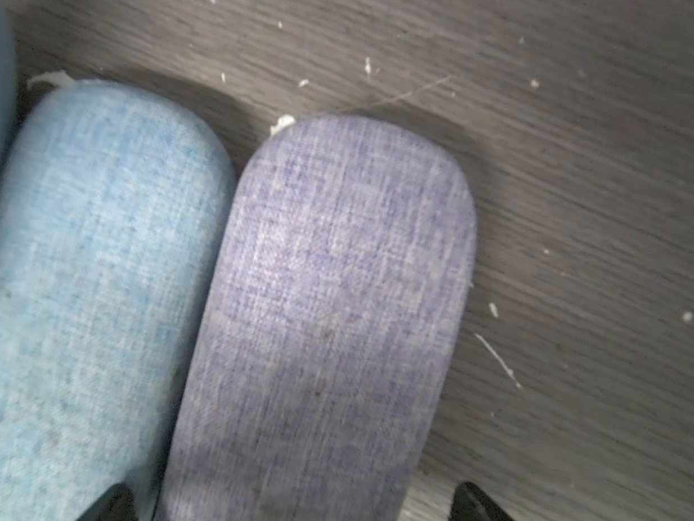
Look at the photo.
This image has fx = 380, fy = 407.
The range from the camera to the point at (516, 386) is 11 centimetres.
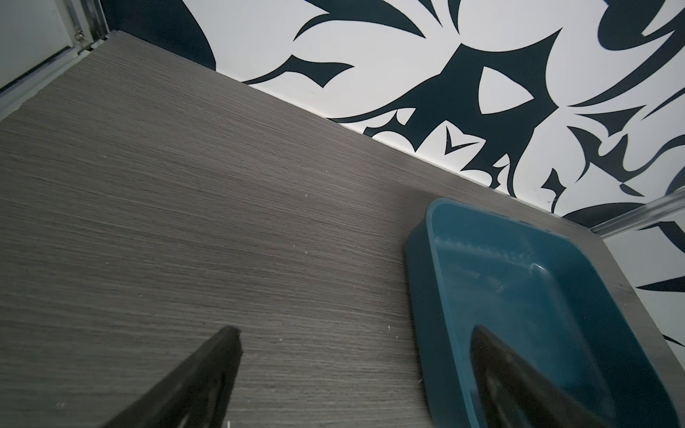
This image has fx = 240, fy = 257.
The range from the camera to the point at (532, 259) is 42 centimetres.
